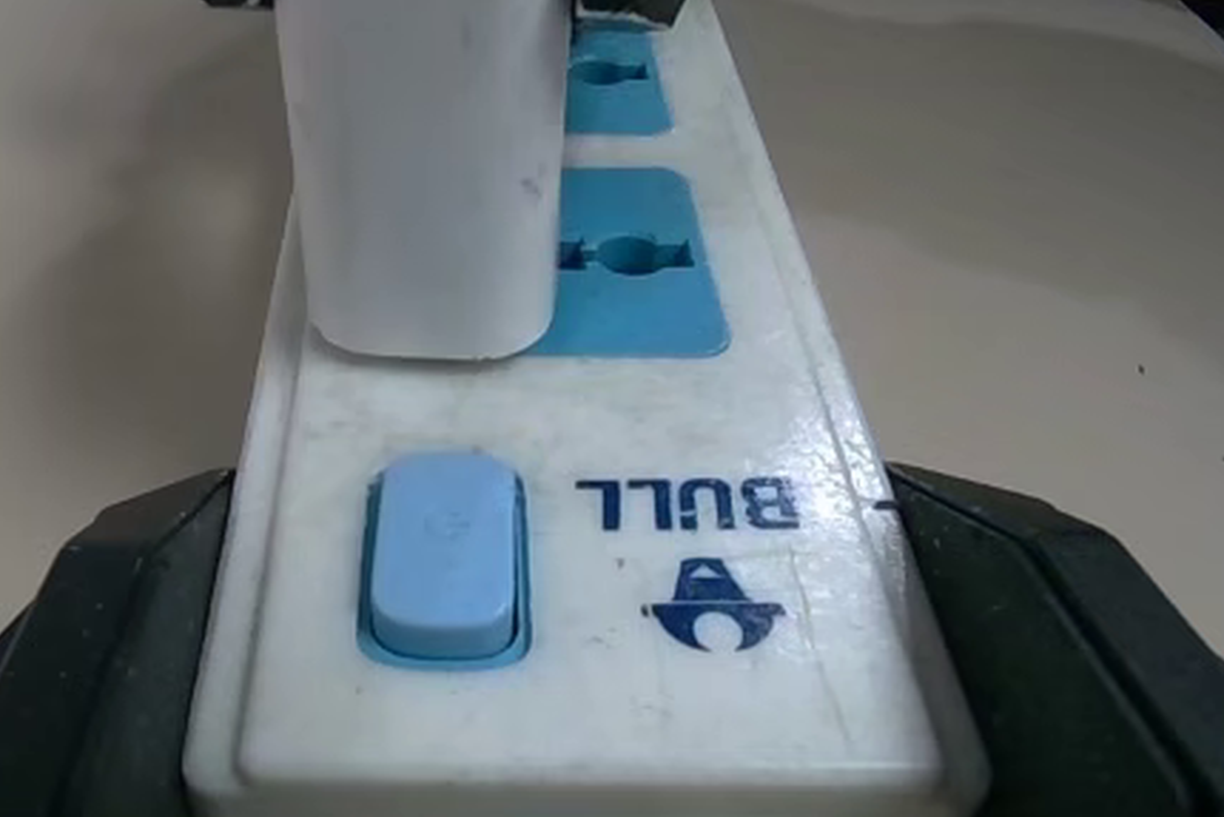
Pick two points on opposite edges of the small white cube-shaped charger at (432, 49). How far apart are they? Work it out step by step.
Physical size ≈ 2.1 cm
Edge pixels: (280, 49), (567, 49)
Size in the image = 567 - 280 = 287 px
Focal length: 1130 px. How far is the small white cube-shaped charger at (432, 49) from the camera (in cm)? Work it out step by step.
Depth = focal length * physical size / size in the image = 1130 * 2.1 / 287 = 8.3 cm
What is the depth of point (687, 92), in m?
0.146
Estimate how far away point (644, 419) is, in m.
0.102
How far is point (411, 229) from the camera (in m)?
0.092
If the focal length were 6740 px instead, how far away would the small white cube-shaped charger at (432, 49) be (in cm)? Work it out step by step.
Depth = focal length * physical size / size in the image = 6740 * 2.1 / 287 = 49.3 cm
